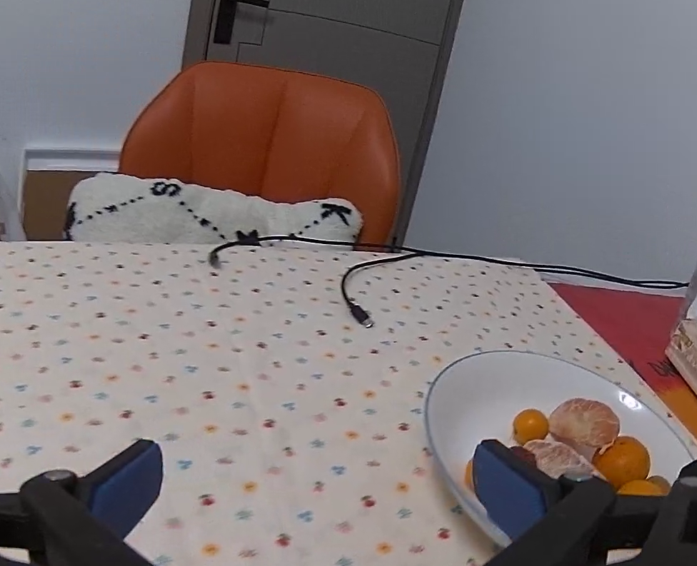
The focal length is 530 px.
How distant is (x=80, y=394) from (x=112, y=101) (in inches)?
56.89

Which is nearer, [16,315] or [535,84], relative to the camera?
[16,315]

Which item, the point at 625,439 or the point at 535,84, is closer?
the point at 625,439

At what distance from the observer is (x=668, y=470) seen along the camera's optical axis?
306mm

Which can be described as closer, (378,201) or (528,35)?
(378,201)

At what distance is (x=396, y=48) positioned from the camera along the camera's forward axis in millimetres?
1670

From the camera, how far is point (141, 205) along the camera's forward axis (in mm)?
761

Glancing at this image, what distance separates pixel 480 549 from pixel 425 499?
45 mm

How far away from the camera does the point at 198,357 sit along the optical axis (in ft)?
1.186

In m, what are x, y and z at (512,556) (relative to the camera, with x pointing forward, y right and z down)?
(0.069, 0.025, 0.040)

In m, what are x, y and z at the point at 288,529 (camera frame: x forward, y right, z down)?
(0.247, -0.029, 0.124)

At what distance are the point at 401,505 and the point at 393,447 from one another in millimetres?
47

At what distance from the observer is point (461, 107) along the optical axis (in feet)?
5.474

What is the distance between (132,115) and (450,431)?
1535 mm

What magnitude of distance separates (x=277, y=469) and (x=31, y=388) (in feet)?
0.541

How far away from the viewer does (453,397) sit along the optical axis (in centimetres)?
33.1

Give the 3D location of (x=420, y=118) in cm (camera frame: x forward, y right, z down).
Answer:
(181.6, 25.6, -58.5)

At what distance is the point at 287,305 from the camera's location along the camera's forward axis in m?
0.454

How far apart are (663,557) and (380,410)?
29.6 centimetres

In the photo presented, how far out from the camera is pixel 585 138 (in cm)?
116.0

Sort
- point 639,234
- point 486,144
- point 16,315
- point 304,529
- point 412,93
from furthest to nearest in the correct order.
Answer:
1. point 412,93
2. point 486,144
3. point 639,234
4. point 16,315
5. point 304,529

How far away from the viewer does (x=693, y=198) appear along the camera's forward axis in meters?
0.876

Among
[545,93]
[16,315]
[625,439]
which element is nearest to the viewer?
[625,439]
